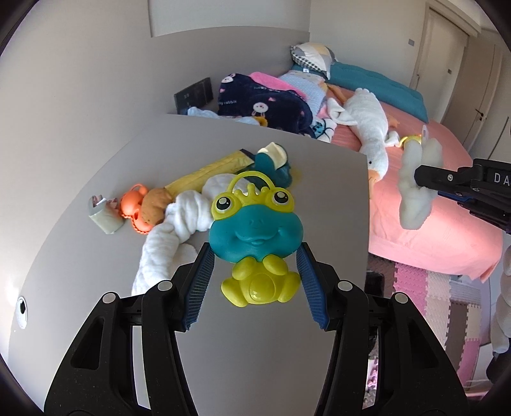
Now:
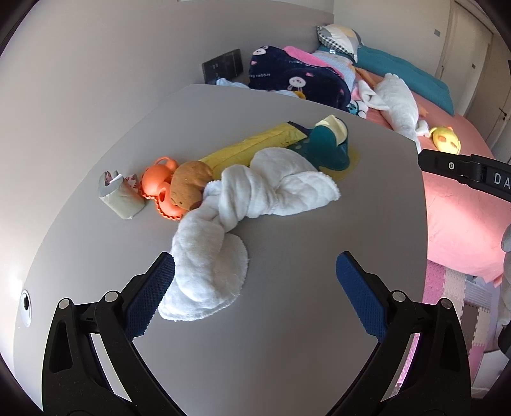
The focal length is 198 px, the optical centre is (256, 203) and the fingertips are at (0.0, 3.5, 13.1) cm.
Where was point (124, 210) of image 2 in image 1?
[107, 226]
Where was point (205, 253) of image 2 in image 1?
[163, 256]
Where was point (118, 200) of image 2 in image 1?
[103, 218]
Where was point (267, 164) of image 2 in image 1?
[214, 188]
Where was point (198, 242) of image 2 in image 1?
[159, 248]
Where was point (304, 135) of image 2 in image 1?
[252, 161]
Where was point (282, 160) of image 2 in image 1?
[227, 185]
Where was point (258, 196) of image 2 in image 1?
[203, 214]
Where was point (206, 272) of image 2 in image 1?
[163, 269]
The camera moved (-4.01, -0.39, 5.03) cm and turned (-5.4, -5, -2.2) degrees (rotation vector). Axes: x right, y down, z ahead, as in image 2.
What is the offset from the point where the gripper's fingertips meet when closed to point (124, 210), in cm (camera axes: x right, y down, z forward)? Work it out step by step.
In image 1: (107, 226)
Lens distortion: too large to triangulate
Estimated depth: about 16.9 cm
Right of the camera: about -13.5 cm
Down from the camera: about 0.7 cm
Offset = (right, down, depth) - fingertips = (-13.5, 0.7, 16.9) - (0.0, 3.5, 13.1) = (-13.5, -2.8, 3.8) cm
Between the fingers? no
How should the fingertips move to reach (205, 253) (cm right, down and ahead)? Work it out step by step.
In image 1: (163, 256)
Lens distortion: too large to triangulate
Estimated depth: about 12.6 cm
Right of the camera: about -3.4 cm
Down from the camera: about 3.4 cm
Offset = (right, down, depth) - fingertips = (-3.4, 3.4, 12.6) - (0.0, 3.5, 13.1) = (-3.4, -0.1, -0.5) cm
Between the fingers? maybe
